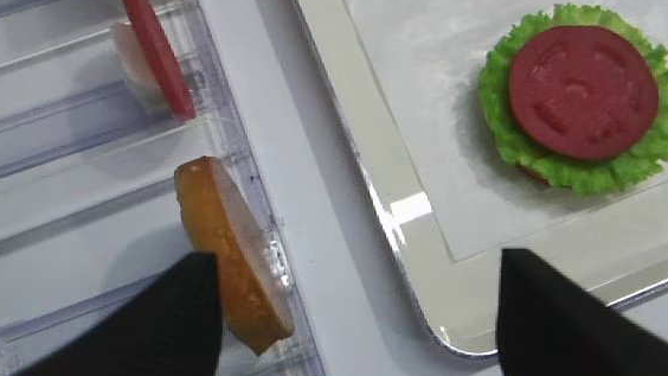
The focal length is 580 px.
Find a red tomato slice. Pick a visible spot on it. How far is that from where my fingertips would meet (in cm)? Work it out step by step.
Where the fingertips would meet: pixel (360, 290), depth ≈ 12.1 cm
Red tomato slice: pixel (584, 94), depth ≈ 32.8 cm
Forward = object depth - fingertip depth = 32.8 - 12.1 = 20.7 cm
Right of the fingertips ≈ 12.8 cm
Down from the fingertips ≈ -6.3 cm
Straight-line distance = sqrt(forward^2 + right^2 + down^2) = sqrt(20.7^2 + 12.8^2 + (-6.3)^2) = 25.1 cm
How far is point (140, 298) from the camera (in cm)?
9.6
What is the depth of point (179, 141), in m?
0.351
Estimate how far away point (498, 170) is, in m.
0.344
